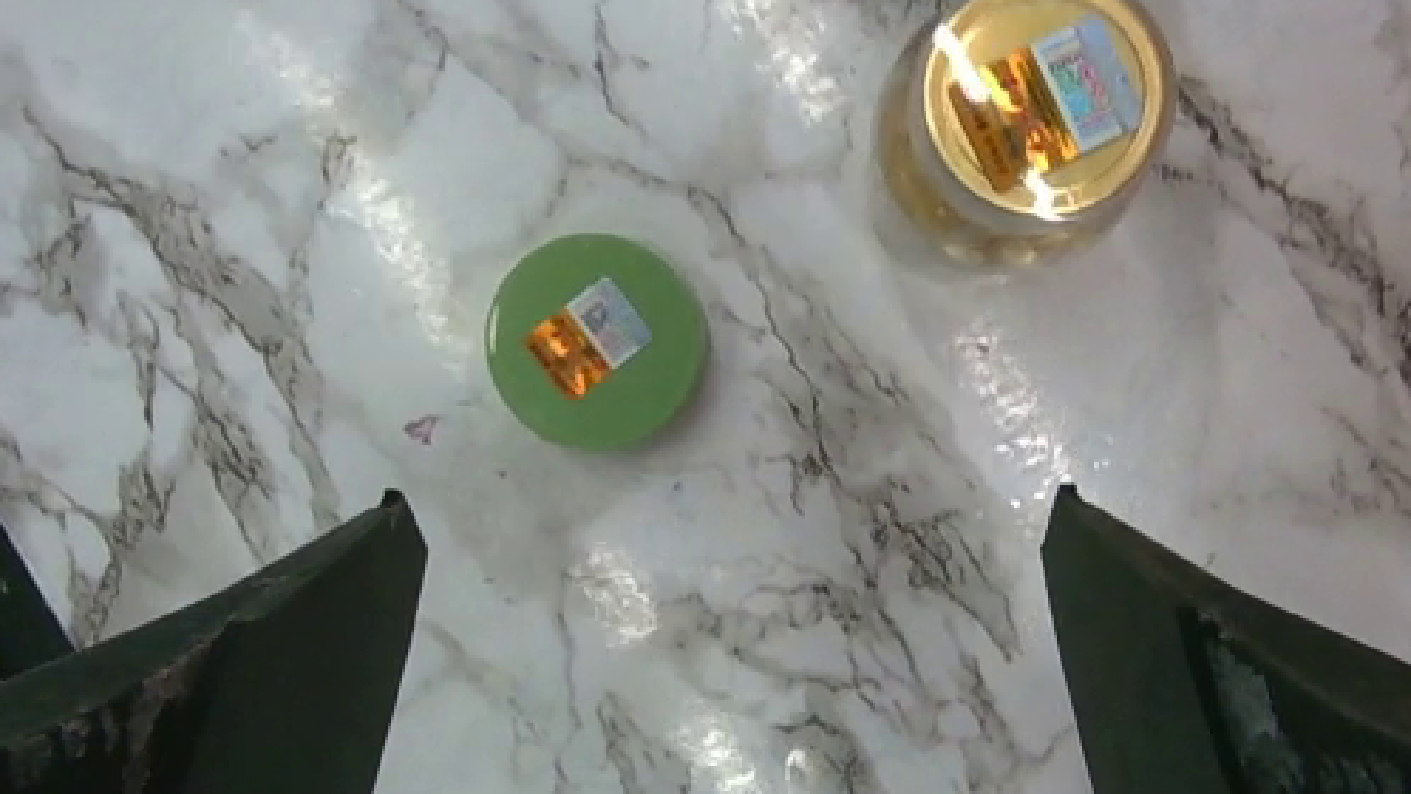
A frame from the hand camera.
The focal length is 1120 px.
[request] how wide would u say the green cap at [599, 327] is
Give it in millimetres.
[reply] Around 49 mm across.
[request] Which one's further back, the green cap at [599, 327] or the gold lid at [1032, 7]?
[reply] It's the green cap.
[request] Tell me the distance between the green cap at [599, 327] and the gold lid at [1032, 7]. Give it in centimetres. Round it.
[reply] 12 cm
